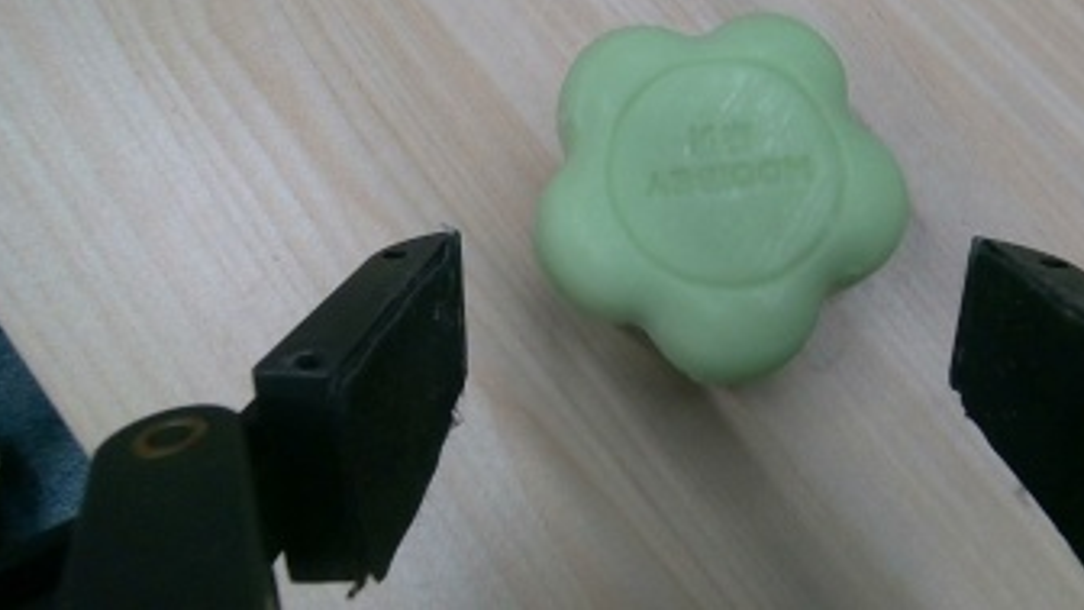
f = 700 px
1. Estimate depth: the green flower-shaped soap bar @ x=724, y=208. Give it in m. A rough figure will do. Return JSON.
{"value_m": 0.11}
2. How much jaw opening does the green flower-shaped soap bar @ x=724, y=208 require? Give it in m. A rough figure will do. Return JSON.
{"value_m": 0.06}
